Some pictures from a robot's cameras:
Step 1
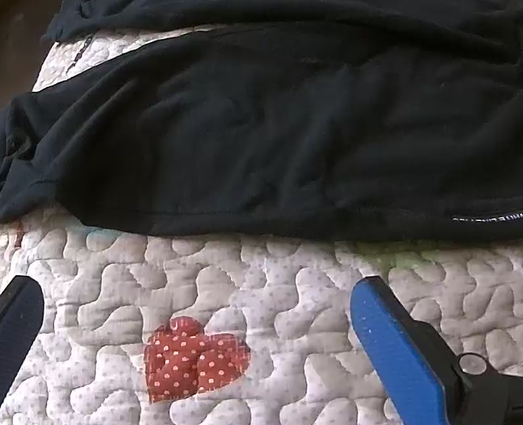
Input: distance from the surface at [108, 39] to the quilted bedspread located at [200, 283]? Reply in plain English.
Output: They're about 0.240 meters apart.
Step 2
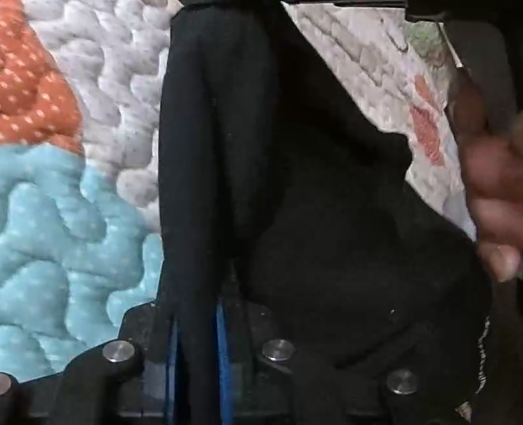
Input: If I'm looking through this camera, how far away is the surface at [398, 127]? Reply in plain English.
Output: About 0.417 meters from the camera.
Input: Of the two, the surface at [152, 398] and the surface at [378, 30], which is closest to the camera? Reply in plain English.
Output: Going with the surface at [152, 398].
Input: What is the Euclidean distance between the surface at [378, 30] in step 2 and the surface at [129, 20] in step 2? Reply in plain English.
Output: Just about 0.418 meters.
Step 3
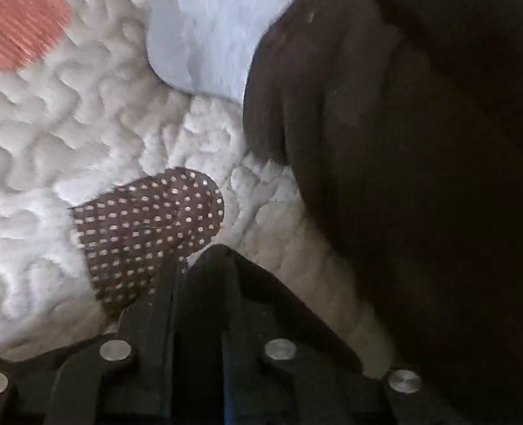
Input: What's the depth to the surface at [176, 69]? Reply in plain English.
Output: The depth is 0.203 meters.
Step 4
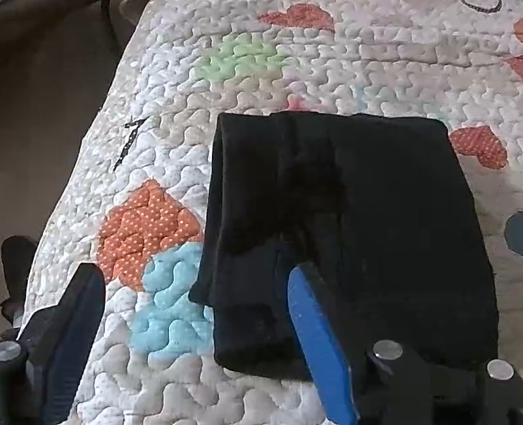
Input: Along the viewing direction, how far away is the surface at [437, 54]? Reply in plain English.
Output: About 0.413 meters from the camera.
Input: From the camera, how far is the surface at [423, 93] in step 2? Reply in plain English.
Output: Somewhere near 0.527 meters.
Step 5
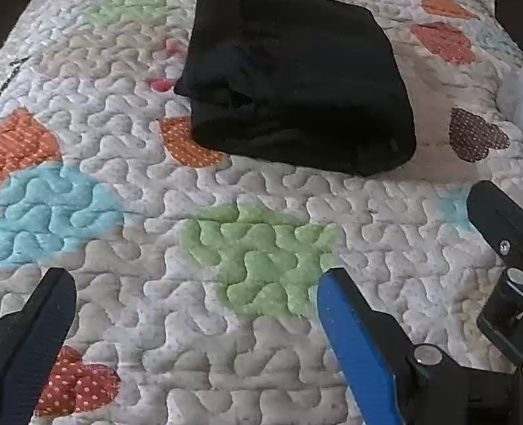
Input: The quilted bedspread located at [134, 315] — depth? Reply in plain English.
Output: Somewhere near 0.206 meters.
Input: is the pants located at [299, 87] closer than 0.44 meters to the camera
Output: yes
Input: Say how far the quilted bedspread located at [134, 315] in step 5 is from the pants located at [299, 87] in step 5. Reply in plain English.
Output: I get 0.182 meters.
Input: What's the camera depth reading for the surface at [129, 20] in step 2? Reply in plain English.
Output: About 0.157 meters.
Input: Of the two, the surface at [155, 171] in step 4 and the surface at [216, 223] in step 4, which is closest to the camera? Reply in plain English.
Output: Pretty sure it's the surface at [216, 223] in step 4.
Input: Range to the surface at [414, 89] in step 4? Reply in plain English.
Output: 0.393 meters, roughly.
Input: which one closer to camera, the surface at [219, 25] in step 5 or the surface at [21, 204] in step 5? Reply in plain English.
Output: The surface at [21, 204] in step 5 is closest.
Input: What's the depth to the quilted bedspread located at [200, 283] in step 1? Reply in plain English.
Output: It's 0.191 meters away.
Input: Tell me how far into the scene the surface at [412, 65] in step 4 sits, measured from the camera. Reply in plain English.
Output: Depth: 0.411 meters.
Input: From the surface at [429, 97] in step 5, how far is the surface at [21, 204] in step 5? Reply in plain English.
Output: Around 0.380 meters.
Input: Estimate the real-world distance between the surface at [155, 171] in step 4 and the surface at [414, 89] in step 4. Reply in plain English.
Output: roughly 0.278 meters
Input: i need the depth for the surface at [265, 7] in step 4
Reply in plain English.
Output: Somewhere near 0.468 meters.
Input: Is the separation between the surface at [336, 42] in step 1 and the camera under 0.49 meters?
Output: yes
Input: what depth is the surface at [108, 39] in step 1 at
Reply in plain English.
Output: I'd say 0.307 meters.
